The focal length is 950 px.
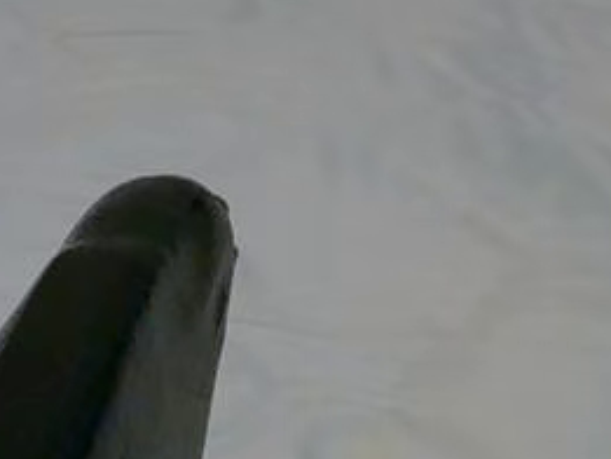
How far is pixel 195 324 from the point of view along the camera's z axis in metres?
0.09

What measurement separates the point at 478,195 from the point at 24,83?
199mm

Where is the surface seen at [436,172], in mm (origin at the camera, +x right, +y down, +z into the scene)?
(56, -24, 404)

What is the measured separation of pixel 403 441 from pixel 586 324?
0.300 ft

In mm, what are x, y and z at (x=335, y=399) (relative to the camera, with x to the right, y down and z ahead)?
(10, 52, 301)

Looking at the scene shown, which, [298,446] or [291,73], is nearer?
[298,446]

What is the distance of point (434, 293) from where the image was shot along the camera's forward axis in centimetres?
34.3

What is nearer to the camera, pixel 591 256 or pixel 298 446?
pixel 298 446

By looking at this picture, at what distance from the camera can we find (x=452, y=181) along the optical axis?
15.78 inches

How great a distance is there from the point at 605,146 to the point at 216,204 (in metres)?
0.37

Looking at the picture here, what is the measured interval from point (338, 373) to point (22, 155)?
6.12 inches

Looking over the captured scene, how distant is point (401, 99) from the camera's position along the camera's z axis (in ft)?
1.48

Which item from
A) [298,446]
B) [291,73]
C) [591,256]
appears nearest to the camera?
[298,446]

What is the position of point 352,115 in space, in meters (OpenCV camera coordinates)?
(0.022, -0.052, 0.432)

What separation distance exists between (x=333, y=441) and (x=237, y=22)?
265mm

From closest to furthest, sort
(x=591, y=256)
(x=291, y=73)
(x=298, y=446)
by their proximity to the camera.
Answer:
(x=298, y=446)
(x=591, y=256)
(x=291, y=73)

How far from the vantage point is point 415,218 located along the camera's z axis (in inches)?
14.85

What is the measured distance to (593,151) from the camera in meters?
0.43

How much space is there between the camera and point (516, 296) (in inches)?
13.69

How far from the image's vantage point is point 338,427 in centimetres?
29.4

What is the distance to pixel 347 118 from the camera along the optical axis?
1.410 ft

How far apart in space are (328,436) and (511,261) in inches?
4.47
